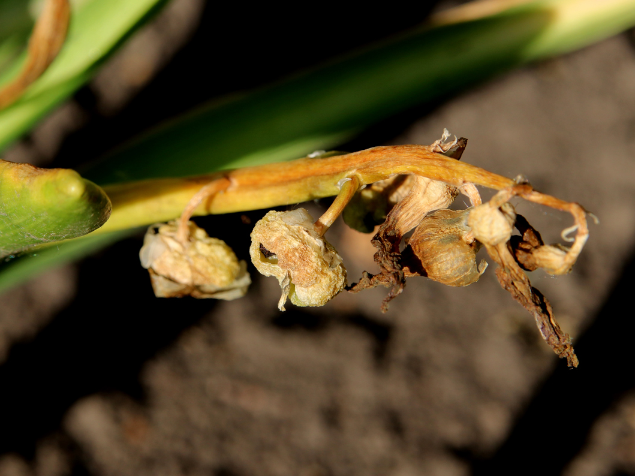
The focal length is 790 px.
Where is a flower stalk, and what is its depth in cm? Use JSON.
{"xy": [312, 186], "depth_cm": 10.5}
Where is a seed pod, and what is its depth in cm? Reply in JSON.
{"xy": [192, 264], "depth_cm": 10.7}
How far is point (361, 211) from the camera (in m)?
0.111
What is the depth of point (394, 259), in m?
0.102
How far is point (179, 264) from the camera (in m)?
0.107
